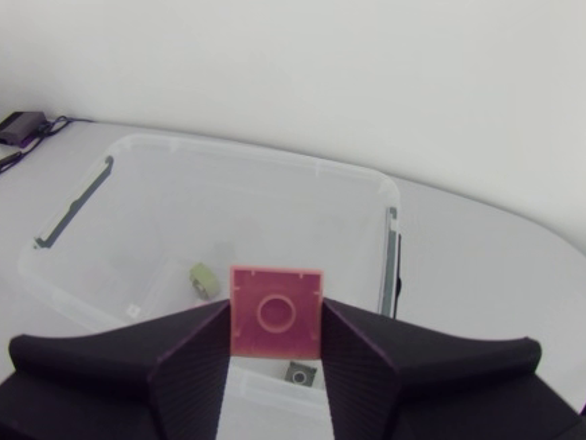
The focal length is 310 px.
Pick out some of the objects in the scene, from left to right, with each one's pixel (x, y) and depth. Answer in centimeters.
1. clear plastic bin: [122, 248]; 31.4 cm
2. pale green block: [202, 277]; 34.3 cm

